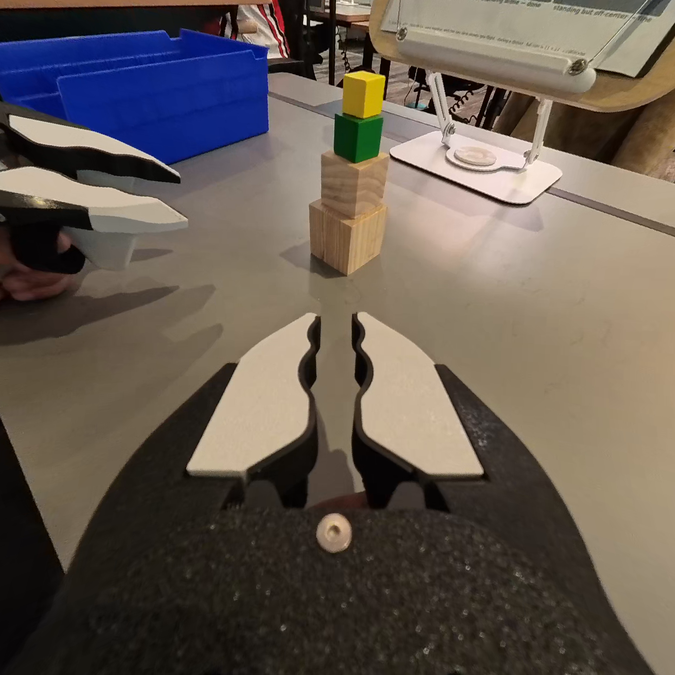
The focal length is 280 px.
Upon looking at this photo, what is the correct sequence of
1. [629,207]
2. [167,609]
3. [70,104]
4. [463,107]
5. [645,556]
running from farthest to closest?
1. [463,107]
2. [629,207]
3. [70,104]
4. [645,556]
5. [167,609]

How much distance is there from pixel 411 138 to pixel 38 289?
0.554 m

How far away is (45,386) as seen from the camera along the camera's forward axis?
0.188 metres

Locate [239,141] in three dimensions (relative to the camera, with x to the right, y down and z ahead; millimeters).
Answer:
(-159, -317, 458)

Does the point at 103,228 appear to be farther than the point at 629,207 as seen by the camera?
No

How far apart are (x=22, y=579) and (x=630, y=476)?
1.049 ft

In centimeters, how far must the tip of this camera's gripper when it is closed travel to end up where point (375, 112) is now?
15.9

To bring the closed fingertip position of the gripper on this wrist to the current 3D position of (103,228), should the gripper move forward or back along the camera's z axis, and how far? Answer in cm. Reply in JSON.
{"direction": "forward", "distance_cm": 3.0}

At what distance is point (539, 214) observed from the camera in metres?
0.351

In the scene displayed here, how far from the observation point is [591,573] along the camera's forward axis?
48 mm

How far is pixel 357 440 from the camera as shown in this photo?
0.072 metres

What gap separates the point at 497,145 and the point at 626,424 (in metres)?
0.503

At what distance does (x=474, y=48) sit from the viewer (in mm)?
287

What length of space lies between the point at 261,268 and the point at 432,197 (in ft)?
0.817

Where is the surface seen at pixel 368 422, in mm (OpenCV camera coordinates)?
(8, 22, 74)

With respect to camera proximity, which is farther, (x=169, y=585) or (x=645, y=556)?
(x=645, y=556)

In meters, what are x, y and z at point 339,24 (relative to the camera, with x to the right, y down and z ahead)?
(0.012, -2.357, 2.130)

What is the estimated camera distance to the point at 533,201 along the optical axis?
37.2cm

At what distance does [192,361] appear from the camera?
205mm

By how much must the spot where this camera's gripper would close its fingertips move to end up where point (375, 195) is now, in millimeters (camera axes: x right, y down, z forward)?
(32, -109, 93)

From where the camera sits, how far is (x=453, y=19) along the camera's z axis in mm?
305

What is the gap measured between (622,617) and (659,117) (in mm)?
1562

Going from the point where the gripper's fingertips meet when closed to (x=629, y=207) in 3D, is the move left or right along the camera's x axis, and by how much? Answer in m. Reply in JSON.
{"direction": "right", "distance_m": 0.381}

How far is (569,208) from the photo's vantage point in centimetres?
36.5

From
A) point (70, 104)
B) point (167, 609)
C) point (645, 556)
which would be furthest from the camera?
point (70, 104)

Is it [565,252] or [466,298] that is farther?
[565,252]

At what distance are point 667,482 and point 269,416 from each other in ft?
0.781
